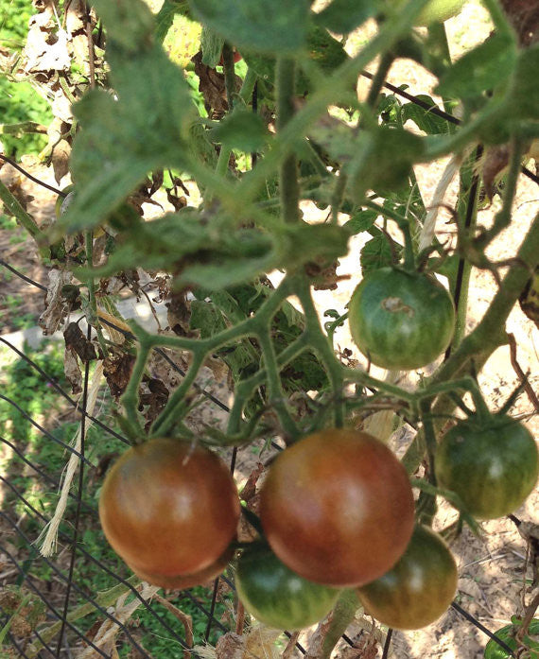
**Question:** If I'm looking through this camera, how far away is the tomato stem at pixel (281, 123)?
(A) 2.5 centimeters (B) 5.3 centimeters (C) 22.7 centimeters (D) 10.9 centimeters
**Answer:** (C) 22.7 centimeters

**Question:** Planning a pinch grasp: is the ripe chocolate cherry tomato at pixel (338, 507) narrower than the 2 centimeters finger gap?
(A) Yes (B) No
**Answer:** (B) No

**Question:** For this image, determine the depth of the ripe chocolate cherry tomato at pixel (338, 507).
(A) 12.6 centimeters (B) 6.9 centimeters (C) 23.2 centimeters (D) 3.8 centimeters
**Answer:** (C) 23.2 centimeters

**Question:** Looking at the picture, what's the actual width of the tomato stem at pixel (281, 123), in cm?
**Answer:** 0.5 centimeters

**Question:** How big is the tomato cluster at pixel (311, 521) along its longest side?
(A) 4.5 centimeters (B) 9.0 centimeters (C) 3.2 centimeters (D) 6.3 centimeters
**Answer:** (B) 9.0 centimeters

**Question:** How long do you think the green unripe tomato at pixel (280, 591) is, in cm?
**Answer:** 2.4 centimeters

